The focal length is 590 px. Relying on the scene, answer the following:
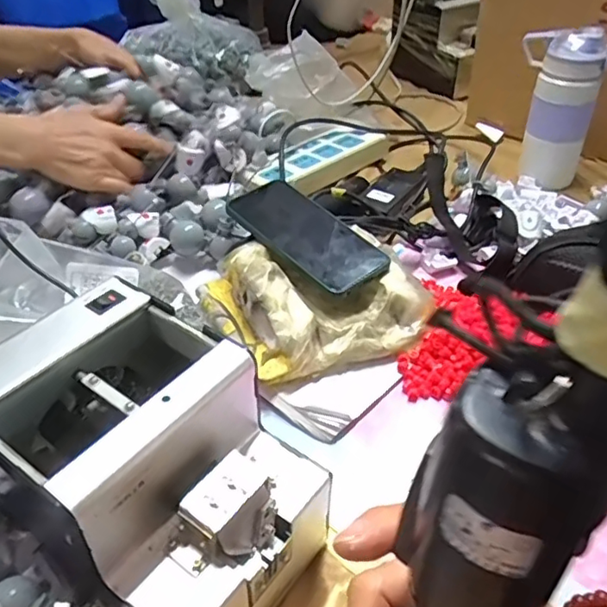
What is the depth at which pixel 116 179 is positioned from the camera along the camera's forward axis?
0.685m

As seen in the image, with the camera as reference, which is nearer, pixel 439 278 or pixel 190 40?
pixel 439 278

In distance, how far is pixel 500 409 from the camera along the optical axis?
125mm

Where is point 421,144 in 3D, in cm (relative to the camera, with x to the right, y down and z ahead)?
(18.3, -24.7, 91.5)

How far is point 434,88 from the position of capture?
1196 mm

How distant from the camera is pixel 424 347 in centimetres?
53.0

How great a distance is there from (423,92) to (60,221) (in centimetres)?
80.0

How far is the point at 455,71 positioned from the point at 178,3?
23.82 inches

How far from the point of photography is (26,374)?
33.4 centimetres

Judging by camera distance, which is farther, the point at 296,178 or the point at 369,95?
the point at 369,95

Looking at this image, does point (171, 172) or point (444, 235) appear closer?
point (444, 235)

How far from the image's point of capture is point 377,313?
21.35 inches

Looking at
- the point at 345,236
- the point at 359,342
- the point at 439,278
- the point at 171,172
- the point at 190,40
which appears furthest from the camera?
the point at 190,40

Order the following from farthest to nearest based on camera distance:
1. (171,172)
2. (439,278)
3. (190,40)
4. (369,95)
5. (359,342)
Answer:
(190,40)
(369,95)
(171,172)
(439,278)
(359,342)

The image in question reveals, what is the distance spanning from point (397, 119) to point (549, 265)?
467 mm

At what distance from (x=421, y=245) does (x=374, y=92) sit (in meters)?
0.397

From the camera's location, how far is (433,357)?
0.526 meters

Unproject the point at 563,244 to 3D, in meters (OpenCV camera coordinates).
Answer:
(0.256, -0.058, 0.581)

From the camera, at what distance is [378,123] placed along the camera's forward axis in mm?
978

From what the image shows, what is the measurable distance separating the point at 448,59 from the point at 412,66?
0.309ft

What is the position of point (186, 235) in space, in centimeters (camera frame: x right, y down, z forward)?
(-12.8, -7.4, 64.6)

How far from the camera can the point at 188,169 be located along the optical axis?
75.5cm

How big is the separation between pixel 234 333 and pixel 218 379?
21.1cm
